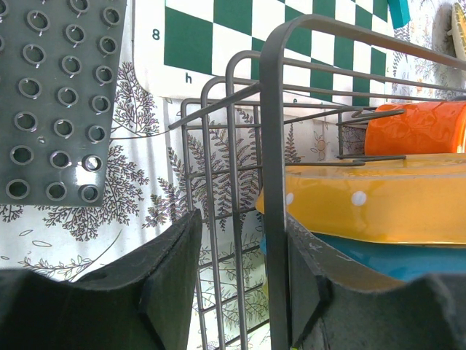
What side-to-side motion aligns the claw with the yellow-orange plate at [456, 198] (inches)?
3.4 in right
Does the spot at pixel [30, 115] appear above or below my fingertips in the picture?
above
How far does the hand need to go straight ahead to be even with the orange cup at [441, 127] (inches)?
approximately 5.2 in
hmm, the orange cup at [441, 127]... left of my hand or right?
right
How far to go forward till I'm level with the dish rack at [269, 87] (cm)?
approximately 1.6 cm
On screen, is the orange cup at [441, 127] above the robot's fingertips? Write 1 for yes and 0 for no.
1
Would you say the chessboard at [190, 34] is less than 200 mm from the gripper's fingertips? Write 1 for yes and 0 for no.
1
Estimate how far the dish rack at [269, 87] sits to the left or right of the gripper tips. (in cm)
1.2 cm right
